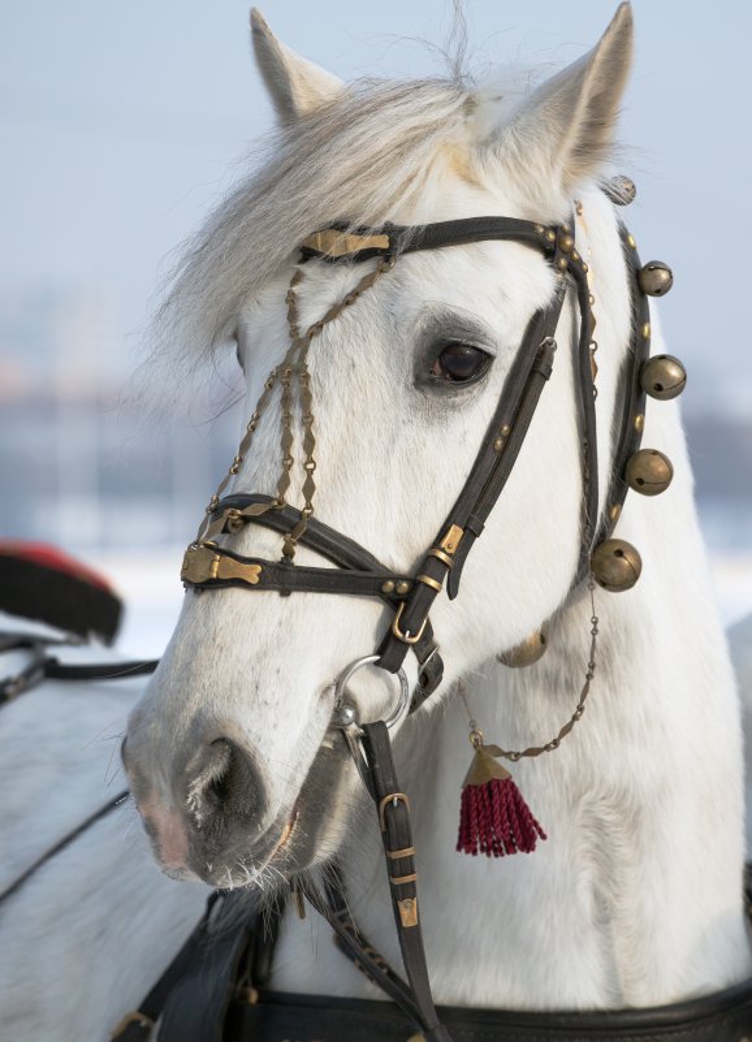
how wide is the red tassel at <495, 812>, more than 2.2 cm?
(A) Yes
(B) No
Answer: A
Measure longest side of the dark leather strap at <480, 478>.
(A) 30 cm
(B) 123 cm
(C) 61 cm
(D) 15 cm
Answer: A
